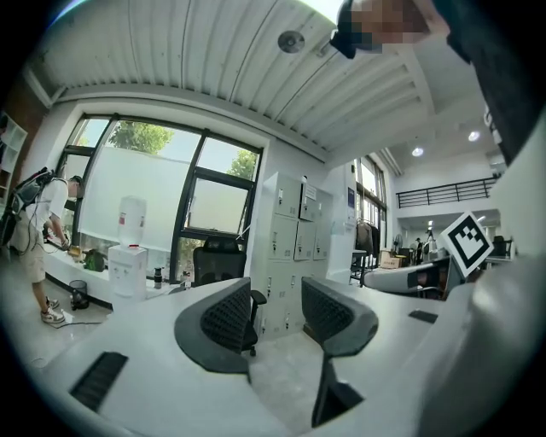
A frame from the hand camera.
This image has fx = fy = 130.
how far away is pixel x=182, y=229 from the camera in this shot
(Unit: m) From the lens, pixel x=182, y=229 is about 1.40 metres away.
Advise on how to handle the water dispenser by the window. Keep it upright and steady the bottle on top so that it doesn't tip or spill.
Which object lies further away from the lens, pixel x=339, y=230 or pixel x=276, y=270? When pixel x=339, y=230 and pixel x=276, y=270 are compared by camera distance, the farther is pixel x=339, y=230.
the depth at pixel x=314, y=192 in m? From the look of it, pixel x=314, y=192 is 1.50 metres from the camera.
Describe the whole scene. This is a fisheye view of a bright indoor space with a ribbed white ceiling, large dark-framed windows and pale lockers. A person in light clothes stands at the left near the windows, and part of another person, with the face blurred, shows at the top right. Farther back on the right there are desks and a black railing on an upper level.
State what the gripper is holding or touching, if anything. The gripper doesn't appear to be holding anything, as the space between its two dark fingertips is empty.
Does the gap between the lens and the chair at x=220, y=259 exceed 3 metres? no
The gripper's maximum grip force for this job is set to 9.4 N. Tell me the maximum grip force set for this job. The maximum grip force is set to 9.4 N.
